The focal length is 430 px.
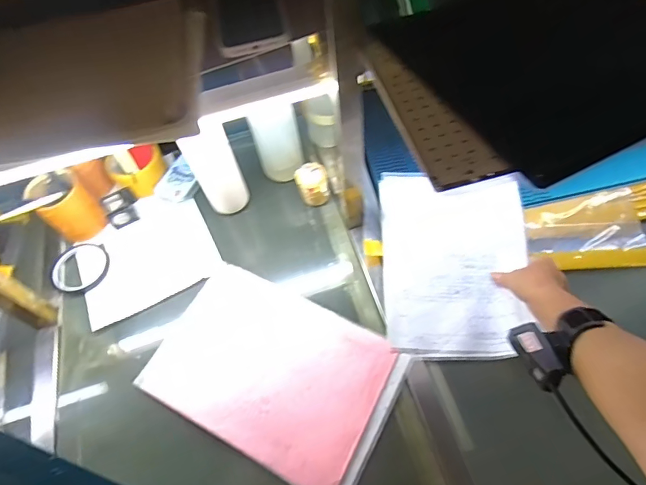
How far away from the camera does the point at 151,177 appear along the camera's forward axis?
0.780 m

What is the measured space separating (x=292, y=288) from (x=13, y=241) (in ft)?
1.648

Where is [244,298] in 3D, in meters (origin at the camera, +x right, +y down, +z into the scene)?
(-0.120, 0.086, 0.669)

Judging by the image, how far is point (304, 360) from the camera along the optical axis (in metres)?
0.603

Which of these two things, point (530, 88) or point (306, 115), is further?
point (306, 115)

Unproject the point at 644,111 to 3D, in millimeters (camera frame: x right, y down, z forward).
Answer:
(370, -151, 492)

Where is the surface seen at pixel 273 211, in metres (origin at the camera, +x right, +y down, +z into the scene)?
(-0.099, -0.062, 0.875)

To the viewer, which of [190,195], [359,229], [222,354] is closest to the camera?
[222,354]

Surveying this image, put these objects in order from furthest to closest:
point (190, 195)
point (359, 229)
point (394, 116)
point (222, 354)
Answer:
point (190, 195)
point (359, 229)
point (222, 354)
point (394, 116)

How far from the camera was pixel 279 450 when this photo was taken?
1.788ft

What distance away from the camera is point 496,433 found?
1.799 feet

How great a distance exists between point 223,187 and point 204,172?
0.130 feet

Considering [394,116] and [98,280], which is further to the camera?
[98,280]

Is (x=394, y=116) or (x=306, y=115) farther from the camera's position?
(x=306, y=115)

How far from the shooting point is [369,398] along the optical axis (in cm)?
56.7

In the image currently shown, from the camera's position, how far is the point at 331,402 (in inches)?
22.44

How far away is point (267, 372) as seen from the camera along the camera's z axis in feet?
1.969

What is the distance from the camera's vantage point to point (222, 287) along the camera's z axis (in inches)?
26.89

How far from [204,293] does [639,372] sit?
55.7cm

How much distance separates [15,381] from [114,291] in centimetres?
17.9

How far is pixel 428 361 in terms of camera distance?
1.938ft

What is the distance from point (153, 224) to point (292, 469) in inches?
18.09

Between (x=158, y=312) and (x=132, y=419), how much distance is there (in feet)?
0.510
